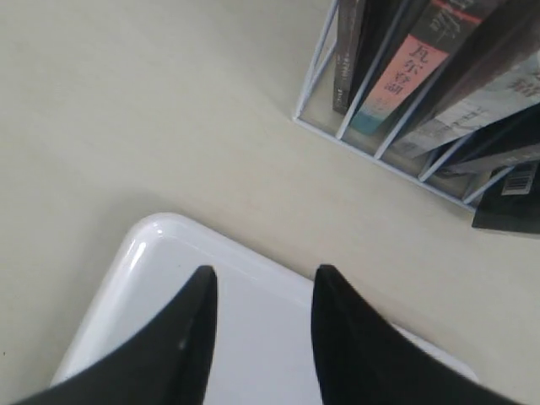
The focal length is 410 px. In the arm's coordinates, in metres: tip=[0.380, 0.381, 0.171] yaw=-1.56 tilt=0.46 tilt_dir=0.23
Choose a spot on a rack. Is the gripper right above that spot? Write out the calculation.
Rack: at (467, 198)
Where the gripper would land: (288, 253)
Gap right in the image ≈ 0.120 m
Gap up in the image ≈ 0.040 m
Image right, in the arm's axes = (cos(yaw), sin(yaw)) = (cos(-1.56), sin(-1.56)) = (0.011, -1.000)
Image up, in the arm's axes = (-sin(yaw), cos(yaw)) = (1.000, 0.011)
Move = gap right * image right + gap up * image up = 0.120 * (0.011, -1.000) + 0.040 * (1.000, 0.011) = (0.041, -0.120) m
Target = tip + move = (0.380, 0.381) + (0.041, -0.120) = (0.421, 0.261) m
Distance to move = sqrt(0.041^2 + (-0.120)^2) = 0.127 m
Lined up (within 0.02 m)? 0.127 >= 0.02, so no
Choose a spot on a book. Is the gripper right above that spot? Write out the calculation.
Book: at (447, 21)
Where the gripper would land: (288, 253)
Gap right in the image ≈ 0.057 m
Gap up in the image ≈ 0.087 m
Image right, in the arm's axes = (cos(yaw), sin(yaw)) = (cos(-1.56), sin(-1.56)) = (0.011, -1.000)
Image up, in the arm's axes = (-sin(yaw), cos(yaw)) = (1.000, 0.011)
Move = gap right * image right + gap up * image up = 0.057 * (0.011, -1.000) + 0.087 * (1.000, 0.011) = (0.088, -0.056) m
Target = tip + move = (0.380, 0.381) + (0.088, -0.056) = (0.468, 0.325) m
Distance to move = sqrt(0.088^2 + (-0.056)^2) = 0.104 m
Lined up (within 0.02 m)? 0.104 >= 0.02, so no
